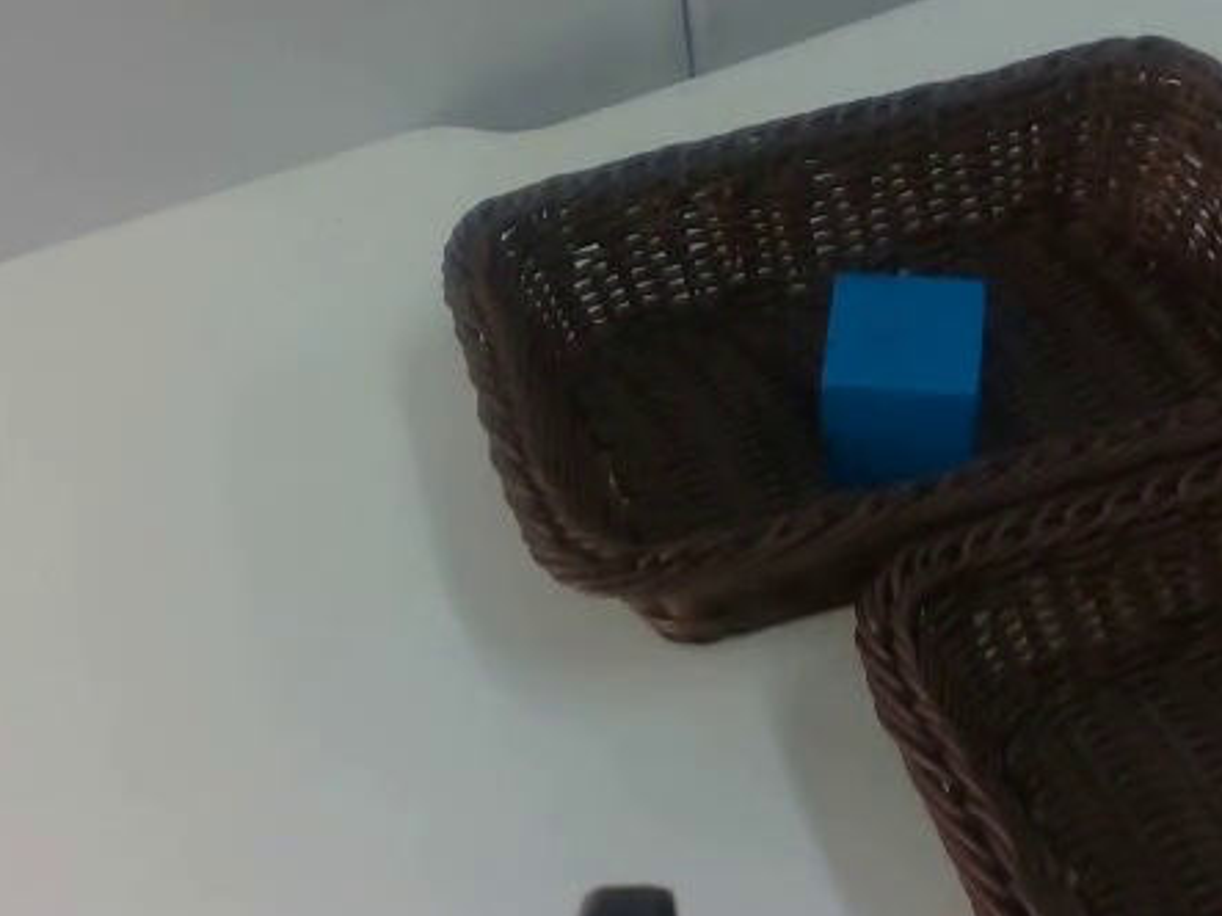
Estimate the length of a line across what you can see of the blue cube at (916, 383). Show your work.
True size: about 4.9 cm
Edge pixels: (822, 377), (981, 388)
Apparent size = sqrt((981 - 822)^2 + (388 - 377)^2) = 159 px
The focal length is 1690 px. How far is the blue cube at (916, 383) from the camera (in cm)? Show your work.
Distance = focal length * true size / apparent size = 1690 * 4.9 / 159 = 52.1 cm
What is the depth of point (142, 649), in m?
0.564
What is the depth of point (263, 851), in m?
0.510
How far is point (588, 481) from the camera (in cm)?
55.5
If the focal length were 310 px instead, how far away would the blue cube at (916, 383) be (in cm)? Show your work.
Distance = focal length * true size / apparent size = 310 * 4.9 / 159 = 9.6 cm
